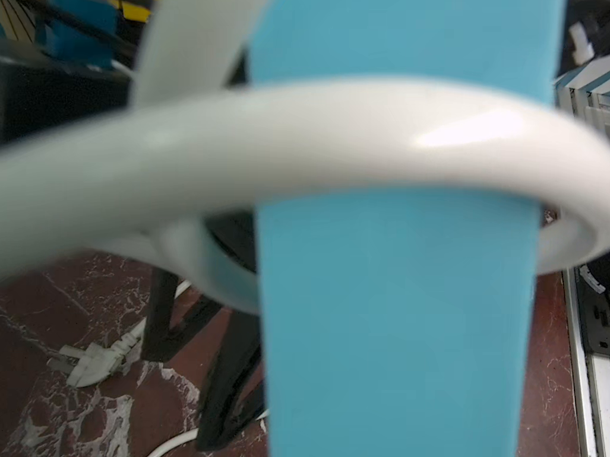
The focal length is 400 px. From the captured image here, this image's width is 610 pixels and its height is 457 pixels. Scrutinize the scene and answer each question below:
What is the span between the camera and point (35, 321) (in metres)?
0.448

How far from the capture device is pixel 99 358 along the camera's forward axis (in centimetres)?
40.2

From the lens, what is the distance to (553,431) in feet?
1.210

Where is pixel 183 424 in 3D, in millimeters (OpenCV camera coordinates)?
(-103, 165, 397)

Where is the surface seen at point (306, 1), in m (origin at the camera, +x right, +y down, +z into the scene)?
(0.000, -0.023, 0.043)

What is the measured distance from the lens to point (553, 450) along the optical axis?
0.361m

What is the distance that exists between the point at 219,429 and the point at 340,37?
0.168m

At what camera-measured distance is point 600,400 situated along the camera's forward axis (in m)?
0.377

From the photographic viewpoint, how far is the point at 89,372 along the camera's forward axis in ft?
1.311

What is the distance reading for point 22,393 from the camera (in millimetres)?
418

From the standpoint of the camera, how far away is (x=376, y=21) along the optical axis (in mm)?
41

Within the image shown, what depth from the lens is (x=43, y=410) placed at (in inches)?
16.12

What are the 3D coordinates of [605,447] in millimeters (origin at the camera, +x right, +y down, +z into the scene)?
(304, 209, 357)
